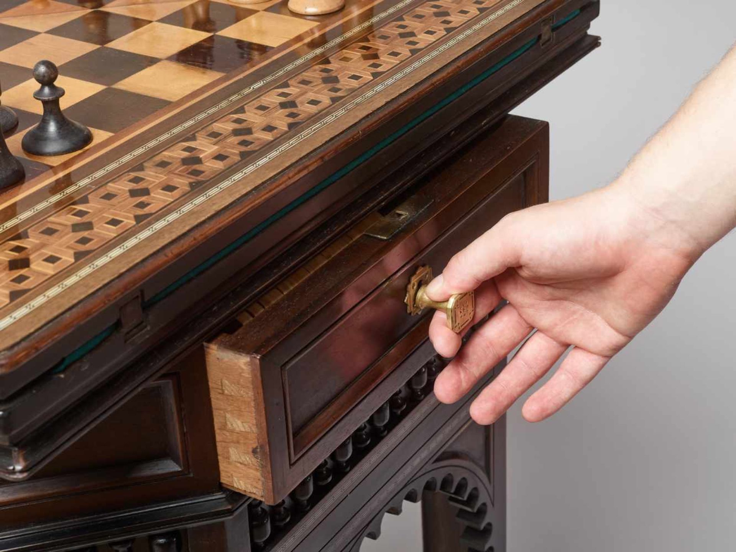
> More than 2 cm wide: is that true of the chess piece at (x=53, y=119)? True or false?
true
> Estimate how far from the lens the open drawer at (x=355, y=314) is.
102.1 cm, roughly.
> What is the maximum extent of the chess piece at (x=53, y=119)?
Roughly 4.8 cm at its longest.
> Looking at this photo, what's the depth of the chess piece at (x=53, y=119)?
Roughly 98.0 cm.
